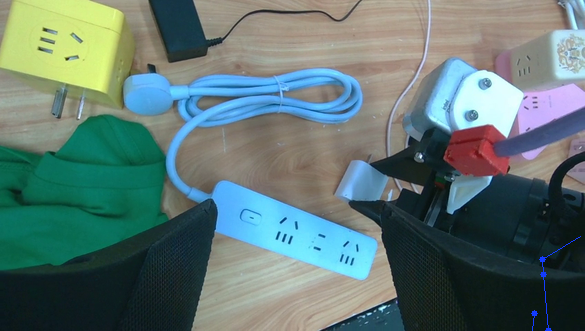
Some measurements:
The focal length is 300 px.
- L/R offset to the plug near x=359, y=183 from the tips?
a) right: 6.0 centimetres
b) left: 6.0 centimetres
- a)
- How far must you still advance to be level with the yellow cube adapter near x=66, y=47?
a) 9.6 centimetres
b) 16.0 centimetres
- a)
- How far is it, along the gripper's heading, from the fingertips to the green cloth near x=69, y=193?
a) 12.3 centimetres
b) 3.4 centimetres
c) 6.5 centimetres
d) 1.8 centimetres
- b)
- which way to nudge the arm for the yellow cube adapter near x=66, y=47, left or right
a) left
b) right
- a)
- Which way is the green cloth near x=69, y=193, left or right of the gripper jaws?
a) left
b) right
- a)
